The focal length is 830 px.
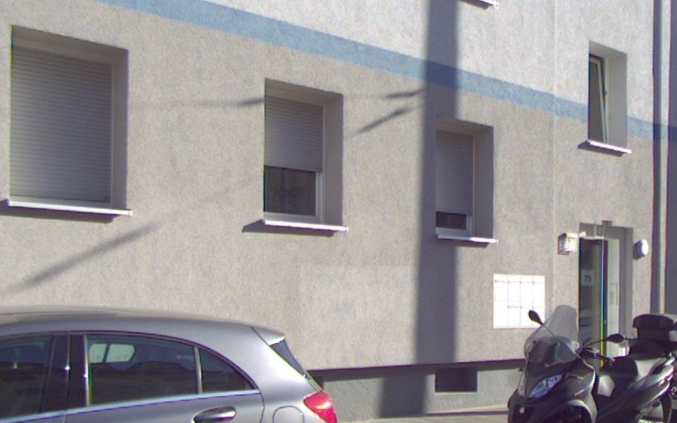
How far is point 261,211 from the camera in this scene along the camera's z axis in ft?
28.7

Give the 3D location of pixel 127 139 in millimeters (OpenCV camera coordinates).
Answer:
(-1960, -632, 7969)

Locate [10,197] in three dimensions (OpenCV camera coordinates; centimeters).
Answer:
(-293, -10, 767)

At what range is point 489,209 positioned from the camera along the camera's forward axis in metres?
11.0

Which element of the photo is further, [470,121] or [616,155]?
[616,155]

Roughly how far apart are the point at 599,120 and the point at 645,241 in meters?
2.08

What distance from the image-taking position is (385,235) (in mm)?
9769

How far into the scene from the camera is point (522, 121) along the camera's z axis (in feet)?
37.3

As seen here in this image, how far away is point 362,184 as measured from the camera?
961 cm

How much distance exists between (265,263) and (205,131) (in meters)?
1.44

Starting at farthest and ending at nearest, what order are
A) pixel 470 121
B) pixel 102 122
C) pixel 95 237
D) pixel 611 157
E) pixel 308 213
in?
pixel 611 157 → pixel 470 121 → pixel 308 213 → pixel 102 122 → pixel 95 237

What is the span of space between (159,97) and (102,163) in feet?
2.68

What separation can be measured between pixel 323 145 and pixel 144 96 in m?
2.37

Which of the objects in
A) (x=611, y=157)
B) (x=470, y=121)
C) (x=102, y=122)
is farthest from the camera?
(x=611, y=157)

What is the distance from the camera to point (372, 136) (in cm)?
973

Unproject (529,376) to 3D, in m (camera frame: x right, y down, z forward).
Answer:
(1.63, 1.35, 6.88)

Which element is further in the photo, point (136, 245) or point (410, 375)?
point (410, 375)

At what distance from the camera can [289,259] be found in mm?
8916

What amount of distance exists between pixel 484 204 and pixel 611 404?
4335 mm

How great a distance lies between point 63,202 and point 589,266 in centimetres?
957

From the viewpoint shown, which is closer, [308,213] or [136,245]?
[136,245]

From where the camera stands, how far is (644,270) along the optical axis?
13.1 metres

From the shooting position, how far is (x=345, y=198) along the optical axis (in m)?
9.44
